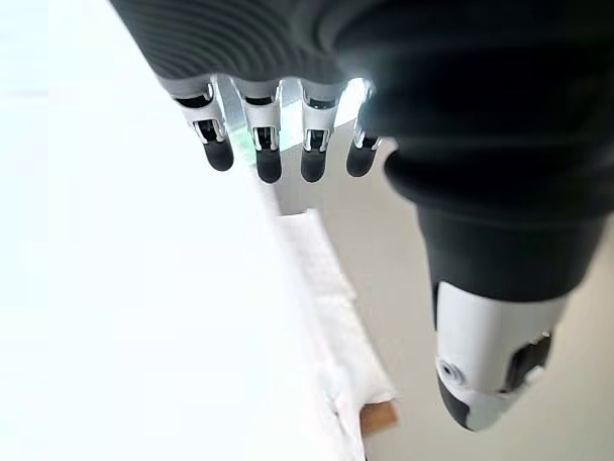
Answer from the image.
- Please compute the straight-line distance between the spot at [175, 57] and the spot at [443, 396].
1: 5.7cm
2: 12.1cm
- 2
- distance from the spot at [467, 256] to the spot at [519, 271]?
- 0.9cm
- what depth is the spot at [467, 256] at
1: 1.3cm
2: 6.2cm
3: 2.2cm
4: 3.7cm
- 2
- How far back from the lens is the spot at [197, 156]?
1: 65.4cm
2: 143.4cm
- 1
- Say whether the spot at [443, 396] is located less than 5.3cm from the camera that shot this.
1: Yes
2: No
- 2
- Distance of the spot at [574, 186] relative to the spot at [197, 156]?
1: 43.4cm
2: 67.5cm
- 2
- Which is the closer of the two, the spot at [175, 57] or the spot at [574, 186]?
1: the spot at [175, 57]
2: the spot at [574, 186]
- 2
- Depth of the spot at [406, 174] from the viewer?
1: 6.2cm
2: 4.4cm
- 1
